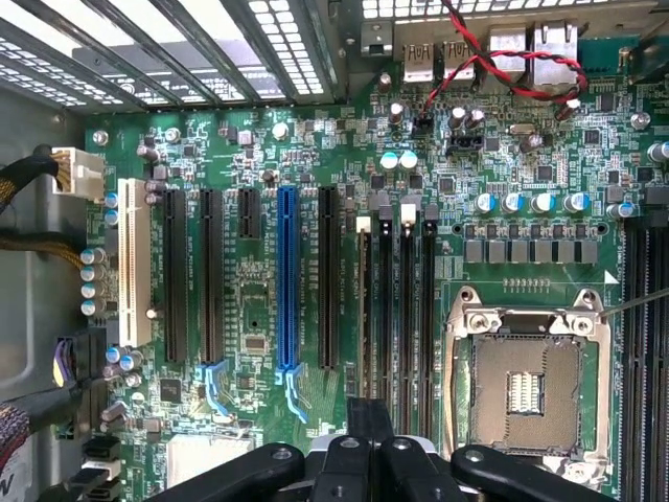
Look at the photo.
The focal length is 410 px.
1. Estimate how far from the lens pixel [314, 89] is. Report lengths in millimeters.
~191 millimeters.
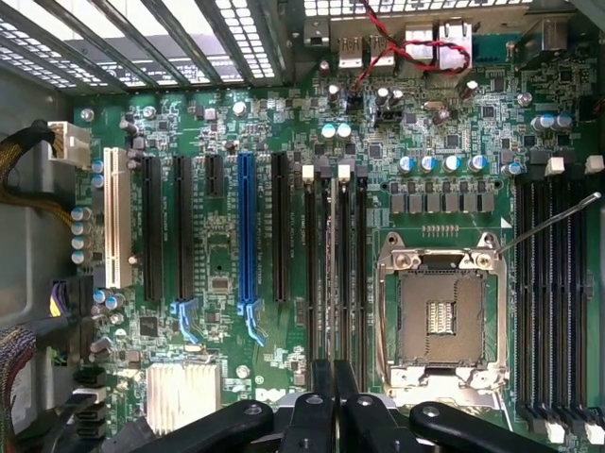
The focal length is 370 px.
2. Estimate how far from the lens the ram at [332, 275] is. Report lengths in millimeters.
~221 millimeters.
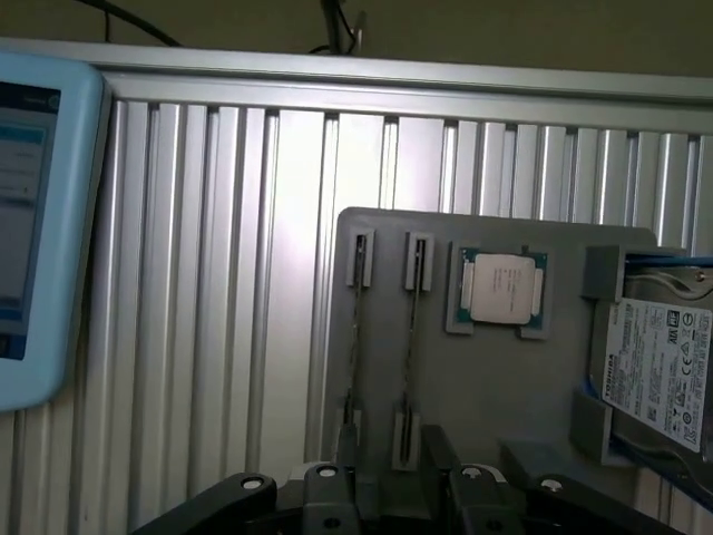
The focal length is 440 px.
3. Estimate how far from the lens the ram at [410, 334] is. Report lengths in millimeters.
~284 millimeters.
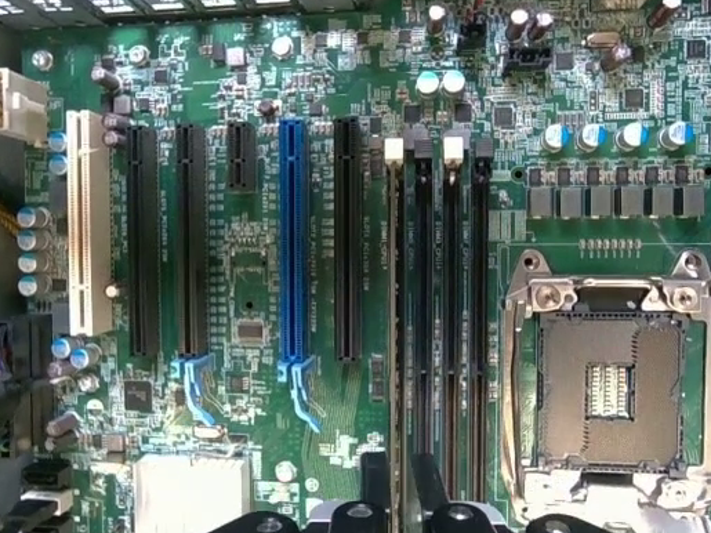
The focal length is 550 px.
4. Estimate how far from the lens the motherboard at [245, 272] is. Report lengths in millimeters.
~214 millimeters.
